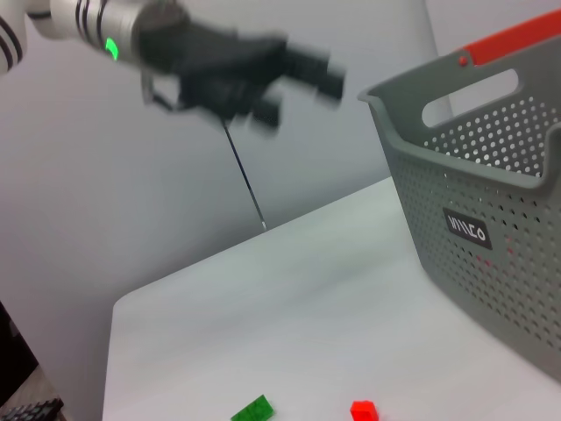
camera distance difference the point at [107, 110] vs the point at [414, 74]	23.1 cm
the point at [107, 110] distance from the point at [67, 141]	7.1 cm
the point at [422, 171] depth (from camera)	41.9 cm
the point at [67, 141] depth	75.9 cm
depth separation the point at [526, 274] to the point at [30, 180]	42.4 cm
